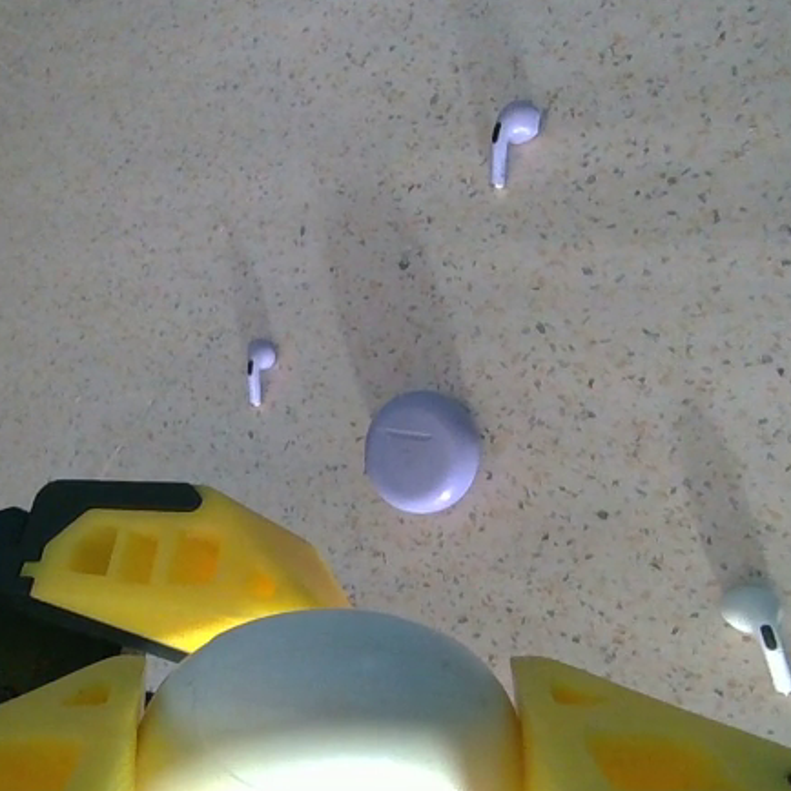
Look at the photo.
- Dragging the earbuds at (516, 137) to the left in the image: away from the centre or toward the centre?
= toward the centre
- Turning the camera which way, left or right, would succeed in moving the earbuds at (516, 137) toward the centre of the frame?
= right
